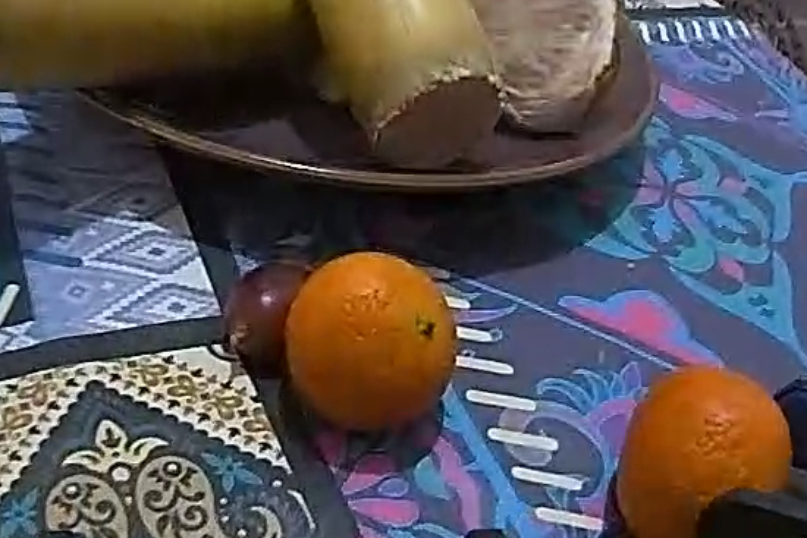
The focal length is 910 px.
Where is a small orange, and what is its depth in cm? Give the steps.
Pixel: (366, 329)
Edges: (370, 251), (370, 430)
Size in the image = 430 - 251 = 179 px
Real size ≈ 3.3 cm
Distance = focal length · real size / size in the image = 910 · 3.3 / 179 = 16.8 cm
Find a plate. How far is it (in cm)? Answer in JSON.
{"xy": [276, 131], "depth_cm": 22.8}
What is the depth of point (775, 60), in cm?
32.5
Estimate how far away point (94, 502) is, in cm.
15.6
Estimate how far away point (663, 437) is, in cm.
14.9
